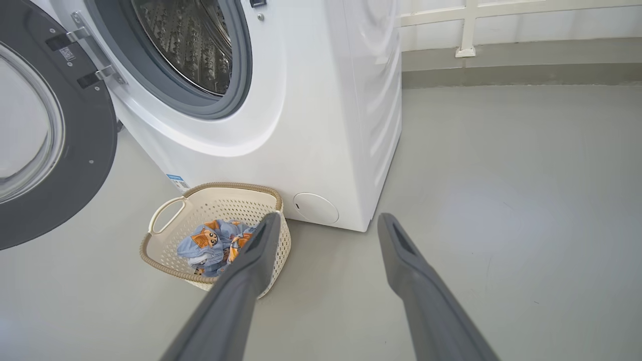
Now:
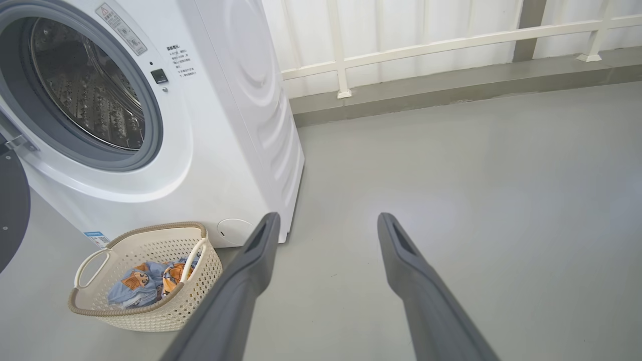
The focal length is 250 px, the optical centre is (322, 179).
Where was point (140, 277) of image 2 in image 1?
[209, 236]
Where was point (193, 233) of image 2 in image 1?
[268, 199]
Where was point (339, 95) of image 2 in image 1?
[458, 53]
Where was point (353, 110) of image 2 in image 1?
[474, 74]
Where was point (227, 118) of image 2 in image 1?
[336, 65]
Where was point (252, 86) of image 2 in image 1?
[369, 26]
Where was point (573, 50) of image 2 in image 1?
out of view
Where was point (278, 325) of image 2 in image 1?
[349, 335]
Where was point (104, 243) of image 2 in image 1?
[183, 189]
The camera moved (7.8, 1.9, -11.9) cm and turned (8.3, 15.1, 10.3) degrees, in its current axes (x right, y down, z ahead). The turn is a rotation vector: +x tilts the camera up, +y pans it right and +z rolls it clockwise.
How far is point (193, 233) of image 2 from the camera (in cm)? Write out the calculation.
In image 1: (268, 199)
Lens distortion: small
Without the rotation = (268, 199) rotated by (-8.3, -15.1, -10.3) degrees = (199, 257)
Parallax in y = 257 - 233 = 24 px
Pixels from centre = 257 - 179 = 78 px
Depth = (focal length * move down - pixels from centre * move ahead) / parallax = (250 * 1.9 - 78 * (-11.9)) / 24 = (475 - (-928.2)) / 24 = 1403.2 / 24 = 58.5 cm
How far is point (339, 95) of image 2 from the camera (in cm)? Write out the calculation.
In image 1: (458, 53)
Lens distortion: small
Without the rotation = (458, 53) rotated by (-8.3, -15.1, -10.3) degrees = (359, 91)
Parallax in x = 359 - 339 = 20 px
Pixels from centre = 359 - 322 = 37 px
Depth = (focal length * move right - pixels from centre * move ahead) / parallax = (250 * 7.8 - 37 * (-11.9)) / 20 = (1950 - (-440.3)) / 20 = 2390.3 / 20 = 119.5 cm
